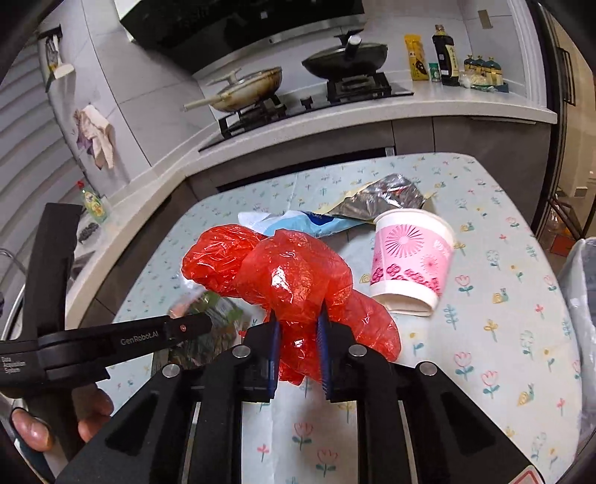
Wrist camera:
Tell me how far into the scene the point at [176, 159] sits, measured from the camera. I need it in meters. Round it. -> about 0.80 meters
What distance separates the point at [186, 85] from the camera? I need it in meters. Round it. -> about 0.83 meters
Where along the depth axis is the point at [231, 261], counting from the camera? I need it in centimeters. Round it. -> about 15 centimeters
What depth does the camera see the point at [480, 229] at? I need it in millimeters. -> about 207 millimeters
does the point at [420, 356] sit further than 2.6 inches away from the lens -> yes
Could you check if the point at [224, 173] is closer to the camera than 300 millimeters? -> no
